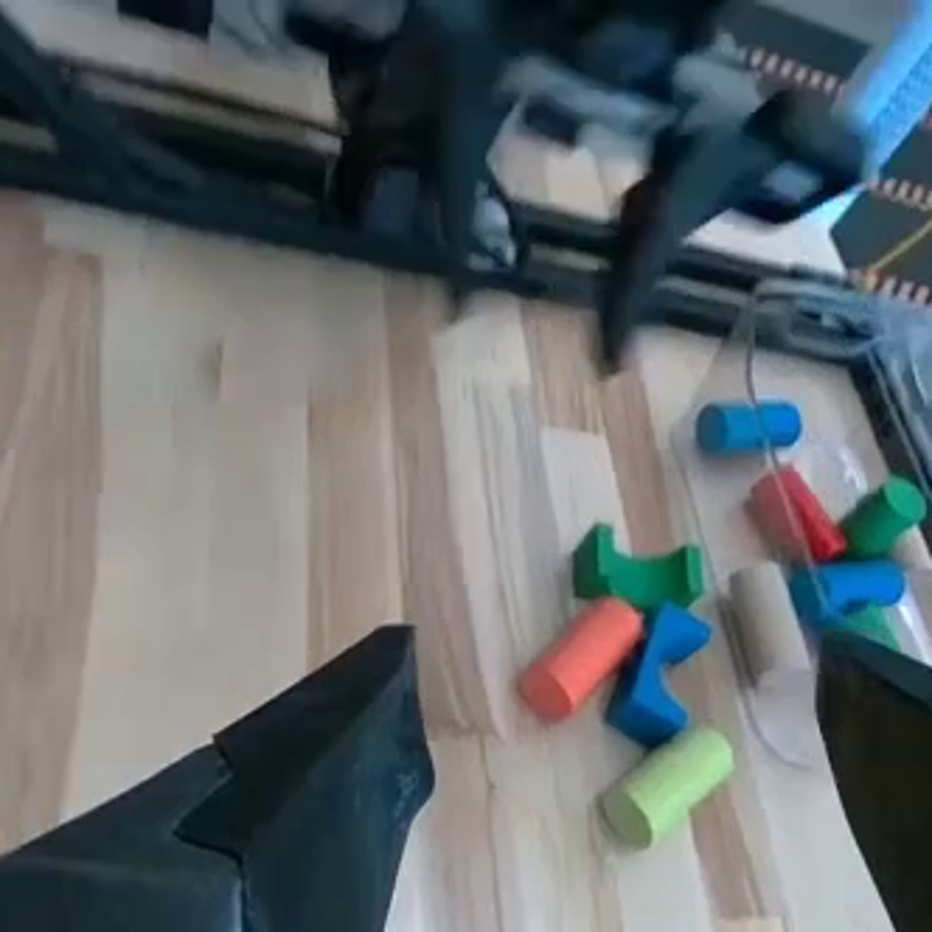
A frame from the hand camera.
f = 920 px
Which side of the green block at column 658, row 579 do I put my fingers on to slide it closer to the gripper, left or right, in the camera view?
right

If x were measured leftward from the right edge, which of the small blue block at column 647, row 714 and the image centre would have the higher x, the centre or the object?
the centre

